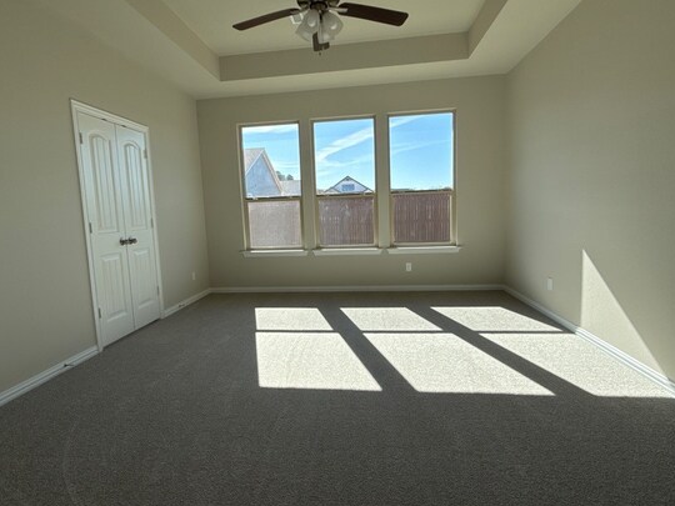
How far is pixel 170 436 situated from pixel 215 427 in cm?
23

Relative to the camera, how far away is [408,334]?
3.55 metres

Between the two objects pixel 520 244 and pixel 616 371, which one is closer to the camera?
pixel 616 371

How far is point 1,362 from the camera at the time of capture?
243 cm

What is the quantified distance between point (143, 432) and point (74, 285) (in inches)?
63.4

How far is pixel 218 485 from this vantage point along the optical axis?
5.56 ft

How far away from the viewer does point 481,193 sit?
5.00m

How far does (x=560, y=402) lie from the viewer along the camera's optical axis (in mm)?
2329

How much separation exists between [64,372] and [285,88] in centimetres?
386

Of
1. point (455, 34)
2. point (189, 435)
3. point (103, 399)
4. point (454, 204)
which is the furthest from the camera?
point (454, 204)

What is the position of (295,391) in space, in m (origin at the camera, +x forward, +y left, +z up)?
(2.51, 0.28, -0.90)

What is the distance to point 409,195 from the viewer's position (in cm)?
514

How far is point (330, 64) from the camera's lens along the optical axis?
431 cm

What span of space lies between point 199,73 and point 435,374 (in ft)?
12.6

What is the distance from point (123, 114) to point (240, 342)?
2.46 m

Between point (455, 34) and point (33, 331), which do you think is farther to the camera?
point (455, 34)

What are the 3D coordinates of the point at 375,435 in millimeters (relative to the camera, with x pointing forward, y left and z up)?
(2040, -193, -948)

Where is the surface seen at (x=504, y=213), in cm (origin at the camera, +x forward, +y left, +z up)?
(499, -208, 50)

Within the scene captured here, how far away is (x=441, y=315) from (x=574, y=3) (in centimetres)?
287

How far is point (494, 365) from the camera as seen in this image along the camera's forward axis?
284 cm

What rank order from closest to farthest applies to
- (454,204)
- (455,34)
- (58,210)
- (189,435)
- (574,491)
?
(574,491) → (189,435) → (58,210) → (455,34) → (454,204)

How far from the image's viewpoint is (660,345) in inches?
97.6

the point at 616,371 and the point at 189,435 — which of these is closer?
the point at 189,435
